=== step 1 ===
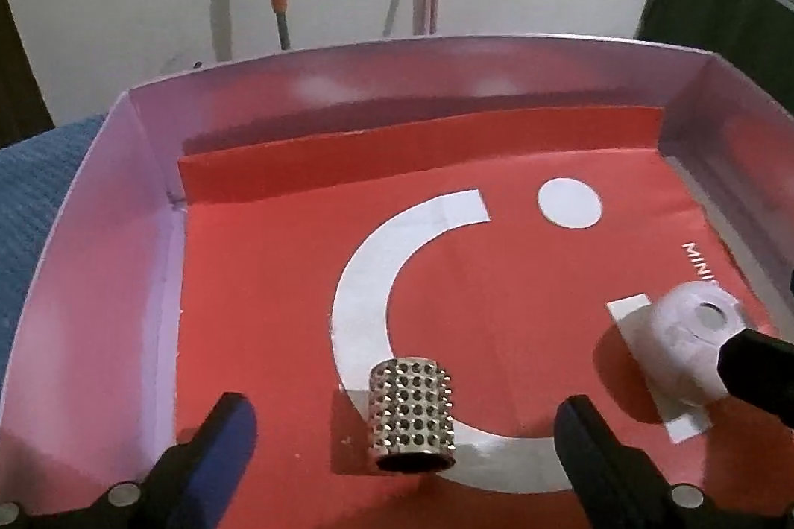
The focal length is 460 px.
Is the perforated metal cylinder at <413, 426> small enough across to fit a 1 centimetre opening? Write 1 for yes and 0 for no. 0
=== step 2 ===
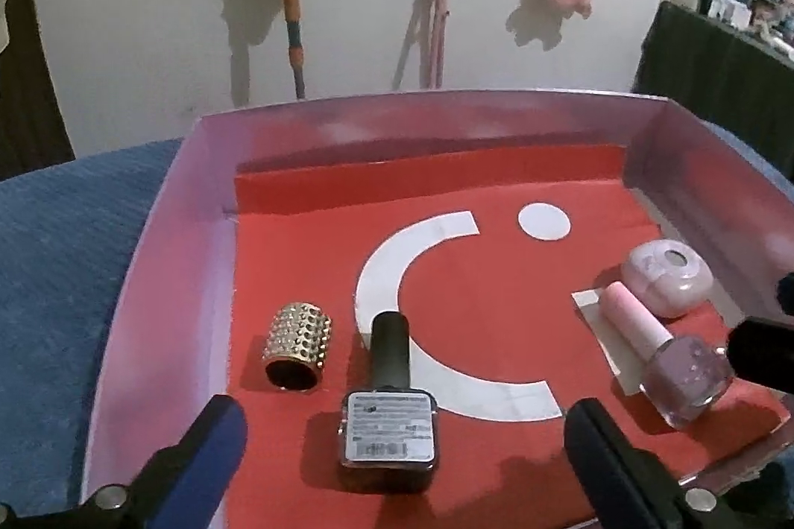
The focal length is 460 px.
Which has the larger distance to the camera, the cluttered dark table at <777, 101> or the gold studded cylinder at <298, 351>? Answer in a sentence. I'd go with the cluttered dark table.
